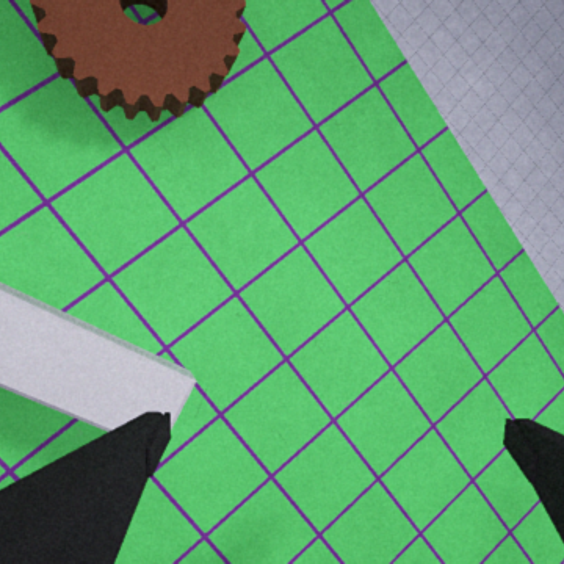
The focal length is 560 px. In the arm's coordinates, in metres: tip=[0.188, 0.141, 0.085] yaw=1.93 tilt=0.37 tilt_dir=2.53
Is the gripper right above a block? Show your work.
Block: at (65, 361)
Going straight down, the gripper lands at: (289, 392)
Offset right in the image ~ -0.072 m
Offset up in the image ~ 0.016 m
Image right, in the arm's axes = (cos(yaw), sin(yaw)) = (cos(1.93), sin(1.93)) = (-0.352, 0.936)
Image up, in the arm's axes = (-sin(yaw), cos(yaw)) = (-0.936, -0.352)
Move = offset right * image right + offset up * image up = -0.072 * (-0.352, 0.936) + 0.016 * (-0.936, -0.352) = (0.010, -0.073) m
Goal = tip + move = (0.188, 0.141) + (0.010, -0.073) = (0.198, 0.068) m
Distance to move = sqrt(0.010**2 + (-0.073)**2) = 0.074 m
Lined up (within 0.02 m)? 0.074 >= 0.02, so no
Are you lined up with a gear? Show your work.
Gear: at (143, 50)
Going straight down, the gripper lands at: (289, 392)
Offset right in the image ~ -0.053 m
Offset up in the image ~ 0.106 m
Image right, in the arm's axes = (cos(yaw), sin(yaw)) = (cos(1.93), sin(1.93)) = (-0.352, 0.936)
Image up, in the arm's axes = (-sin(yaw), cos(yaw)) = (-0.936, -0.352)
Move = offset right * image right + offset up * image up = -0.053 * (-0.352, 0.936) + 0.106 * (-0.936, -0.352) = (-0.081, -0.087) m
Goal = tip + move = (0.188, 0.141) + (-0.081, -0.087) = (0.107, 0.054) m
Distance to move = sqrt((-0.081)**2 + (-0.087)**2) = 0.119 m
Lined up (within 0.02 m)? 0.119 >= 0.02, so no
